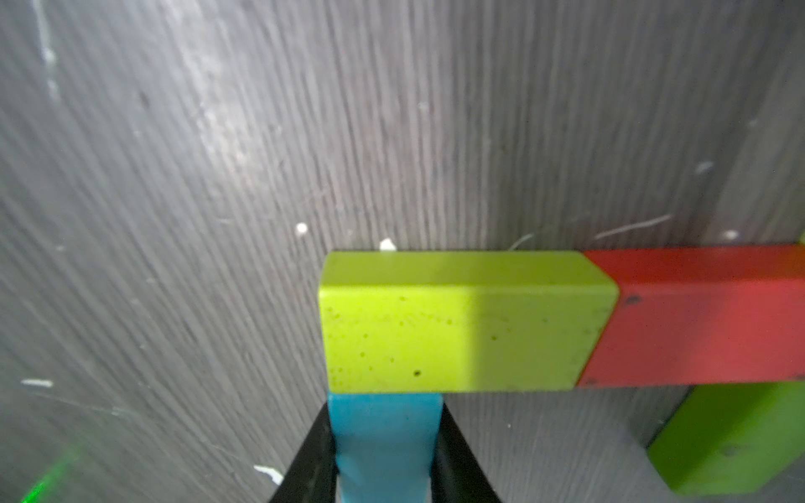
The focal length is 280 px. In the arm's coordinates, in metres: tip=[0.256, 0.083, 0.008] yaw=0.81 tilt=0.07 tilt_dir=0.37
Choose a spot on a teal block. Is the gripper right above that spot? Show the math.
Teal block: at (385, 453)
Going straight down, the gripper lands at: (389, 414)
Error right in the picture ≈ -0.001 m
Error up in the picture ≈ 0.006 m (measured parallel to the ground, though from here the point appears below the landing spot)
Picture right, in the arm's axes = (cos(yaw), sin(yaw)) = (cos(0.81), sin(0.81)) = (0.689, 0.724)
Picture up, in the arm's axes = (-sin(yaw), cos(yaw)) = (-0.724, 0.689)
Move = error right · picture right + error up · picture up = -0.001 · (0.689, 0.724) + 0.006 · (-0.724, 0.689) = (-0.005, 0.003) m
Target = tip + move = (0.256, 0.083) + (-0.005, 0.003) = (0.251, 0.086) m
Length of the move = √((-0.005)² + 0.003²) = 0.006 m
Lined up (within 0.02 m)? 0.006 < 0.02, so yes
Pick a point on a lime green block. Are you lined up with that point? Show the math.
Lime green block: at (458, 322)
Going straight down, the gripper lands at: (389, 414)
Error right in the picture ≈ 0.013 m
Error up in the picture ≈ 0.051 m
Picture right, in the arm's axes = (cos(yaw), sin(yaw)) = (cos(0.81), sin(0.81)) = (0.689, 0.724)
Picture up, in the arm's axes = (-sin(yaw), cos(yaw)) = (-0.724, 0.689)
Move = error right · picture right + error up · picture up = 0.013 · (0.689, 0.724) + 0.051 · (-0.724, 0.689) = (-0.028, 0.045) m
Target = tip + move = (0.256, 0.083) + (-0.028, 0.045) = (0.228, 0.128) m
Length of the move = √((-0.028)² + 0.045²) = 0.053 m
Lined up (within 0.02 m)? 0.053 ≥ 0.02, so no
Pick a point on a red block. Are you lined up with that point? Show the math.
Red block: at (697, 312)
Going straight down, the gripper lands at: (389, 414)
Error right in the picture ≈ 0.062 m
Error up in the picture ≈ 0.054 m
Picture right, in the arm's axes = (cos(yaw), sin(yaw)) = (cos(0.81), sin(0.81)) = (0.689, 0.724)
Picture up, in the arm's axes = (-sin(yaw), cos(yaw)) = (-0.724, 0.689)
Move = error right · picture right + error up · picture up = 0.062 · (0.689, 0.724) + 0.054 · (-0.724, 0.689) = (0.004, 0.082) m
Target = tip + move = (0.256, 0.083) + (0.004, 0.082) = (0.260, 0.165) m
Length of the move = √(0.004² + 0.082²) = 0.082 m
Lined up (within 0.02 m)? 0.082 ≥ 0.02, so no
